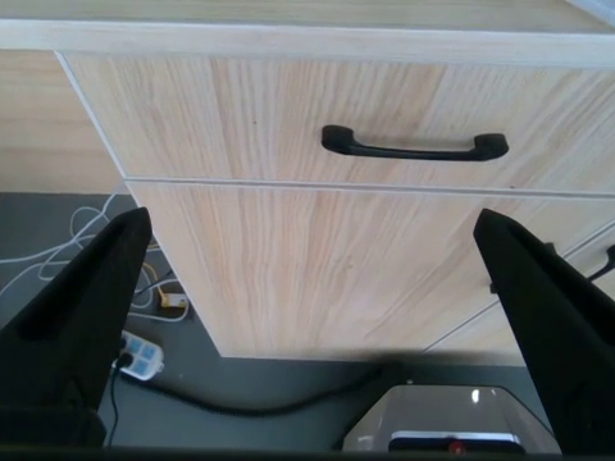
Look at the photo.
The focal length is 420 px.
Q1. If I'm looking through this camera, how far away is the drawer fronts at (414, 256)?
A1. 19.9 inches

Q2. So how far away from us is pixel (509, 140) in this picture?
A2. 12.6 inches

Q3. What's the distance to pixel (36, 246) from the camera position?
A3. 47.4 inches

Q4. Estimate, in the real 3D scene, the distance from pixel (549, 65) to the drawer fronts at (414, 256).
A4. 11.0 inches

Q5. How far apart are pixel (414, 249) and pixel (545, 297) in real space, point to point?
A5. 15.4 inches

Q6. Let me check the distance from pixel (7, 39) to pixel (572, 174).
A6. 16.0 inches

